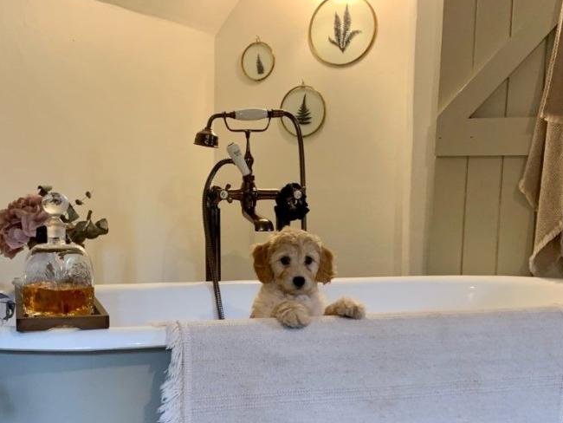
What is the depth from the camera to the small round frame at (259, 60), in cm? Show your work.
Edges: (258, 38), (258, 82)
True size across the line of sight ≈ 17.2 cm
Apparent size = 82 - 38 = 44 px
Focal length ≈ 750 px
Depth = focal length * true size / apparent size = 750 * 17.2 / 44 = 293.2 cm
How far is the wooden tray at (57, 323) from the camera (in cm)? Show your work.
Edges: (15, 317), (108, 313)
True size across the line of sight ≈ 17.7 cm
Apparent size = sqrt((108 - 15)^2 + (317 - 313)^2) = 93 px
Depth = focal length * true size / apparent size = 750 * 17.7 / 93 = 142.7 cm
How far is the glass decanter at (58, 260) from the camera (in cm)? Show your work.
Edges: (55, 192), (55, 317)
True size across the line of sight ≈ 26.2 cm
Apparent size = 317 - 192 = 125 px
Depth = focal length * true size / apparent size = 750 * 26.2 / 125 = 157.2 cm
